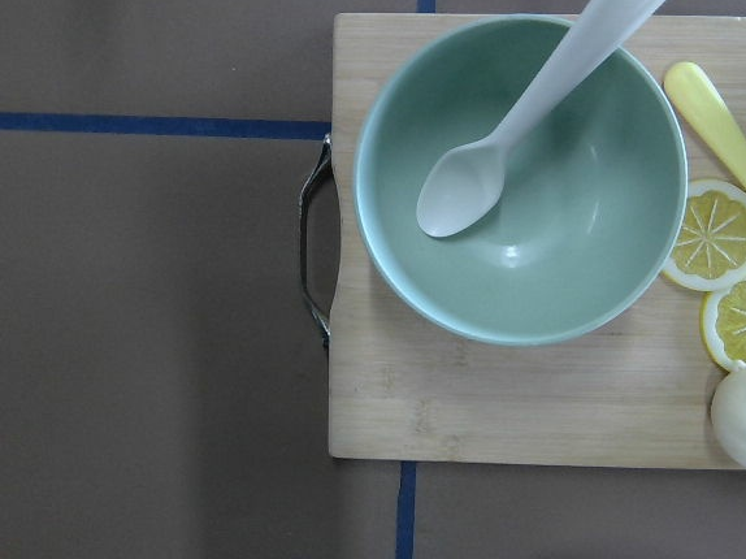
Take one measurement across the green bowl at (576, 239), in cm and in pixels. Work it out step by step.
True span ~ 13.5 cm
Edges: (371, 108), (667, 255)
Span in pixels = sqrt((667 - 371)**2 + (255 - 108)**2) = 330 px
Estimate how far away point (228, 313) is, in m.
0.341
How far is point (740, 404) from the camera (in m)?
0.298
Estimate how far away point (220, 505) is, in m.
0.346
